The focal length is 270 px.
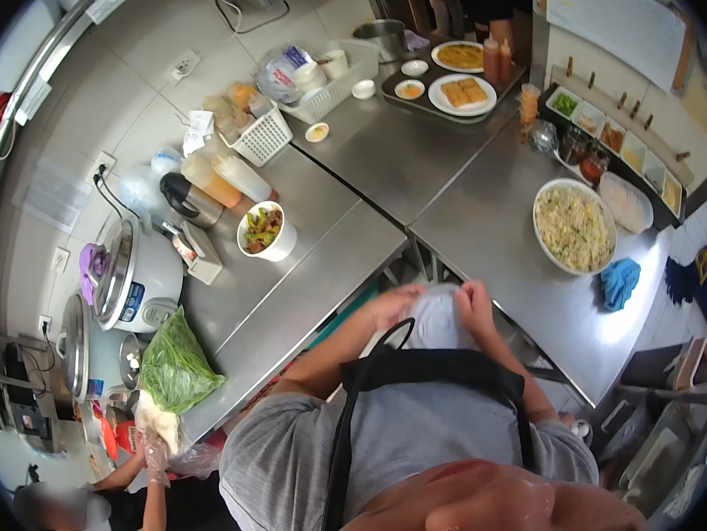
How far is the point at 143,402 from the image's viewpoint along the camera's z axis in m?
0.63

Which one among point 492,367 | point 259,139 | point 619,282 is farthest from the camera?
point 259,139

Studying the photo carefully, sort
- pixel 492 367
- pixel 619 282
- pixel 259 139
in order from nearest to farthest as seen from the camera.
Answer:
pixel 492 367 → pixel 619 282 → pixel 259 139

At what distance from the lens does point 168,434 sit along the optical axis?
1.813 feet

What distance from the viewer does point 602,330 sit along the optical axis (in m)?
0.36

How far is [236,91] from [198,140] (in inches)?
7.22

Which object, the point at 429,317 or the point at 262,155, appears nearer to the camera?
the point at 429,317

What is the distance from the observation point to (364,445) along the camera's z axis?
0.19 metres

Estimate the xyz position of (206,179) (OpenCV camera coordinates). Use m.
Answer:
(-0.402, -0.232, 0.635)

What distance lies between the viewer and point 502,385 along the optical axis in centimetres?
27.4

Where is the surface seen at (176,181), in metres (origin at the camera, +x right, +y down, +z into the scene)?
(-0.504, -0.238, 0.626)

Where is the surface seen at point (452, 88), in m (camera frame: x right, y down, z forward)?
(0.269, -0.477, 0.584)

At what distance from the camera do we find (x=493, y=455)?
0.594ft

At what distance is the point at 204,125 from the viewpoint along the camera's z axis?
2.086 feet

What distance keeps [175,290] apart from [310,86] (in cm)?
77.4

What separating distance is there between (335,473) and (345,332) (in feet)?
0.93

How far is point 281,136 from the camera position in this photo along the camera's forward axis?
73.5 cm

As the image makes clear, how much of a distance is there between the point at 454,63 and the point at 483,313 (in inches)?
28.54

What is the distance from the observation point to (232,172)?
566 mm

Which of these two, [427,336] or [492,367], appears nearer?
[492,367]

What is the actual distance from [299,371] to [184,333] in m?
0.45

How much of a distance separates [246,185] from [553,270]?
0.73 metres
